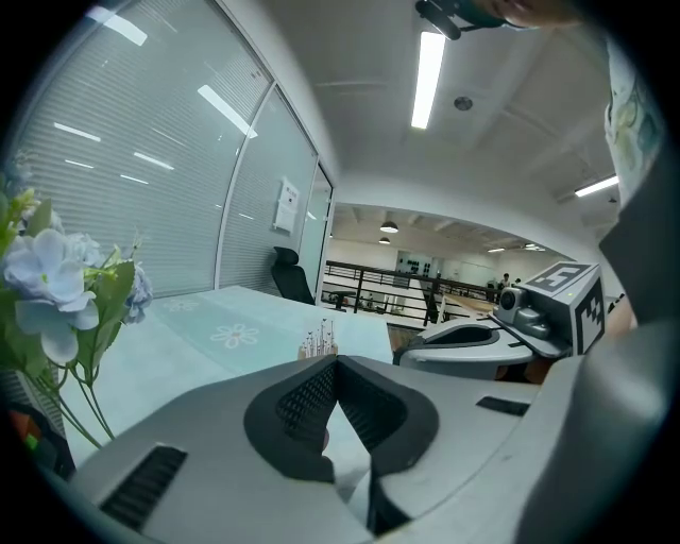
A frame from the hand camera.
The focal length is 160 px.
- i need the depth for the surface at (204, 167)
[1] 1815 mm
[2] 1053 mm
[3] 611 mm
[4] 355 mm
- 3
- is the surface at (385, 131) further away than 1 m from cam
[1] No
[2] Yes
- 2
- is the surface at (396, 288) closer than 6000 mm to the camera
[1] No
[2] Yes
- 2
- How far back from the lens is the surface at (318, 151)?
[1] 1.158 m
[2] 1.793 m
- 2
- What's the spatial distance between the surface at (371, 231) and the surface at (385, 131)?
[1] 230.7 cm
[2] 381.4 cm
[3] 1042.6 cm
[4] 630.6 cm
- 1
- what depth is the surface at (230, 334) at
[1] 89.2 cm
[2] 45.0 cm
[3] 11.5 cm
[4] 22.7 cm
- 2
